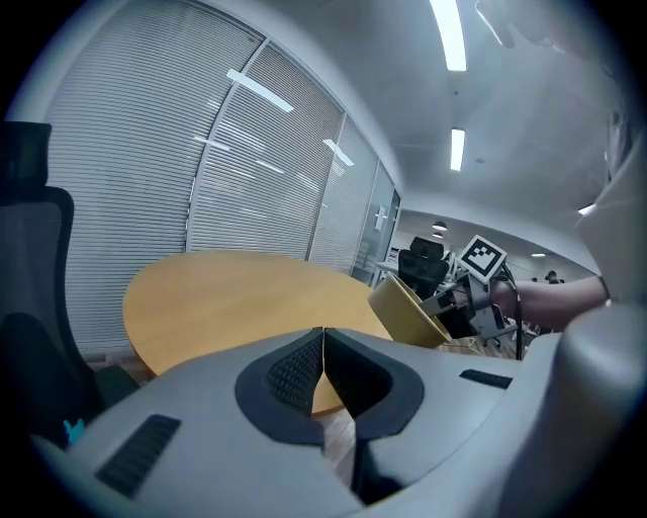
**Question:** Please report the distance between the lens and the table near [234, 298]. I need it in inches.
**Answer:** Roughly 15.9 inches.

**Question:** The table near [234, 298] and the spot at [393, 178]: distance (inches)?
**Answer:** I get 157.9 inches.

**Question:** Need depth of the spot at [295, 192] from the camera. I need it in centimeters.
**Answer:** About 134.2 centimeters.

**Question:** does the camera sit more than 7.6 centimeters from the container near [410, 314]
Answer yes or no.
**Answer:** Yes.

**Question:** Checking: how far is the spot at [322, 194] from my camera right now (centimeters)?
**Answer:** Looks like 162.1 centimeters.

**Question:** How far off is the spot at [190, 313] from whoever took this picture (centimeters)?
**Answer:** Maybe 27.8 centimeters.

